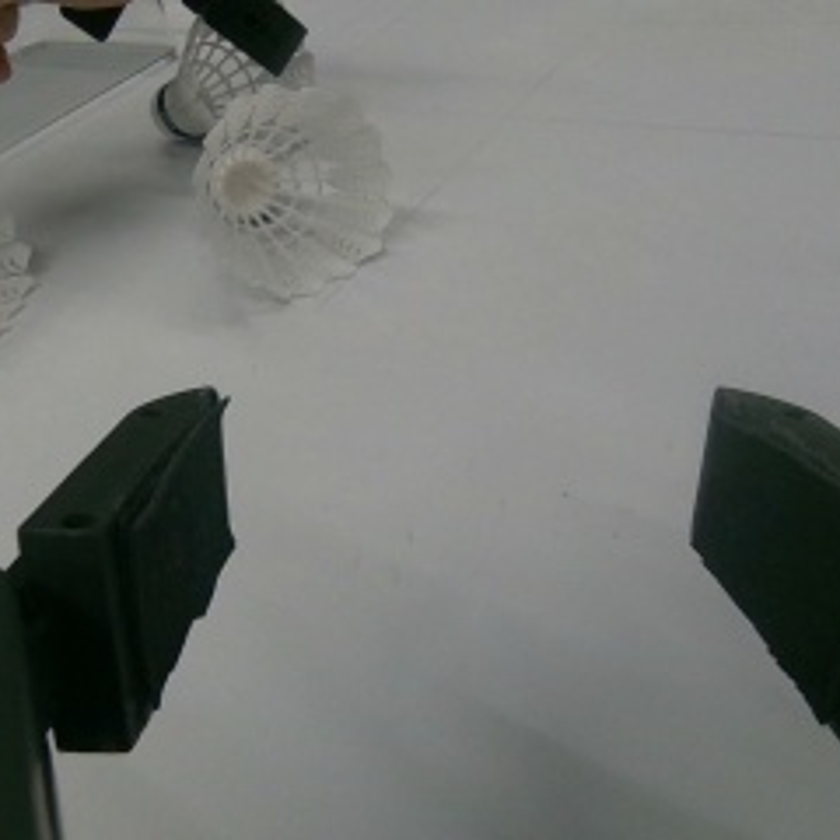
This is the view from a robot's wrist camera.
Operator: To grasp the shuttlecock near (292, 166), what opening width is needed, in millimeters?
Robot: 56 millimeters
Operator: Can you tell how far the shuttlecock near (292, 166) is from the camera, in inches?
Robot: 9.3 inches
